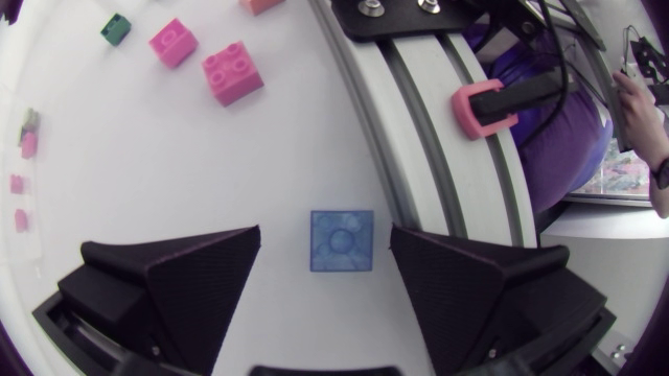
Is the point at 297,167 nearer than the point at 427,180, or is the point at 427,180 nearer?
the point at 427,180

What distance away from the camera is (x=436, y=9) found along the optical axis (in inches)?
4.26

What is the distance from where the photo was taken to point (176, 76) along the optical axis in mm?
151

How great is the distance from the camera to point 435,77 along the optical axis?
110mm

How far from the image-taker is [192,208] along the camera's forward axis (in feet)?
0.45

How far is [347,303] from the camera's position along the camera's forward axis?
13.0cm

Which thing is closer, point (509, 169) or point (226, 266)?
point (226, 266)

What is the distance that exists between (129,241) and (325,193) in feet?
0.52

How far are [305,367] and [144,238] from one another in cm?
14.8

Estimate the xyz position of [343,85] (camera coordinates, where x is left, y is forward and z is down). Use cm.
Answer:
(-1.2, 15.0, -5.7)

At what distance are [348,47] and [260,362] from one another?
0.685 ft

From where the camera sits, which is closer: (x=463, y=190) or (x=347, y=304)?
(x=463, y=190)

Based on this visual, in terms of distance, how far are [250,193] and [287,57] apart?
0.318 ft

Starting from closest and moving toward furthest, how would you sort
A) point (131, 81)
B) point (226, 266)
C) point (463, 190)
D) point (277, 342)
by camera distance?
point (226, 266)
point (463, 190)
point (277, 342)
point (131, 81)

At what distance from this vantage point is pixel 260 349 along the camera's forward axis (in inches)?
4.86

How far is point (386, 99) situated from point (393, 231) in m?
0.07

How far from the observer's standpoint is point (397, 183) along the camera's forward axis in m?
0.11

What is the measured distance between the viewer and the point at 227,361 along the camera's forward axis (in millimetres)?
120

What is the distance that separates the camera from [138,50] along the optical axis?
15.6 cm

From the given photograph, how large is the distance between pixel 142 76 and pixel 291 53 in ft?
0.45

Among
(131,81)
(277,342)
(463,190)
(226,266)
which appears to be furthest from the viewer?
(131,81)

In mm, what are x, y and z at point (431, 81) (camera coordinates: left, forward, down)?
(-56, 110, -46)

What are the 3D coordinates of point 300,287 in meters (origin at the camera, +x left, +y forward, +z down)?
(0.015, 0.131, 0.072)
